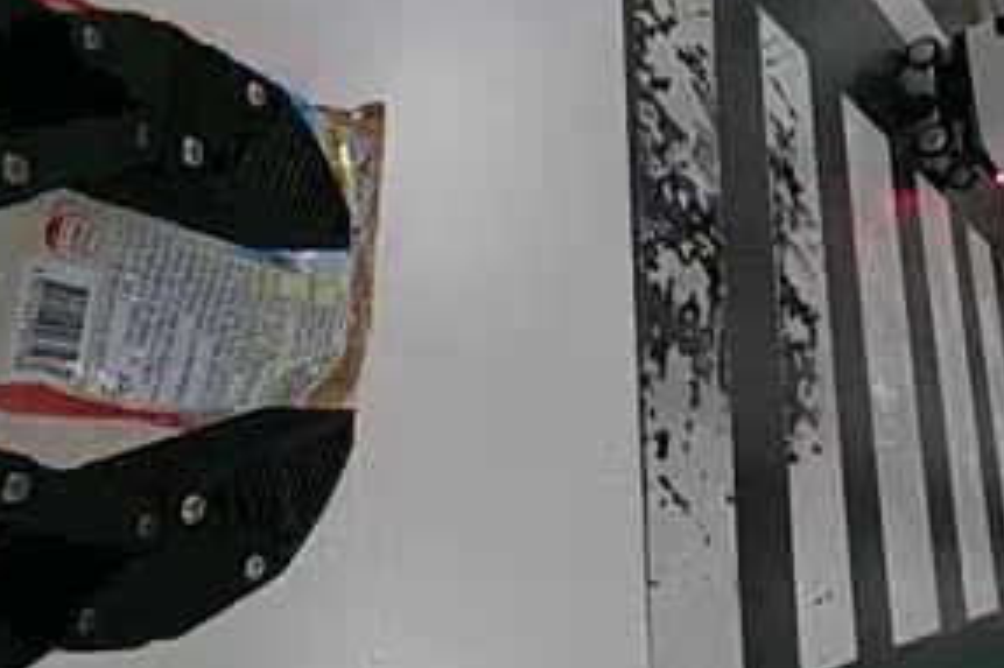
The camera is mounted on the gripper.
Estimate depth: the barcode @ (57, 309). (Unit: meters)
about 0.249 m
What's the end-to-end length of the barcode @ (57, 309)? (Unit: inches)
about 1.2 in
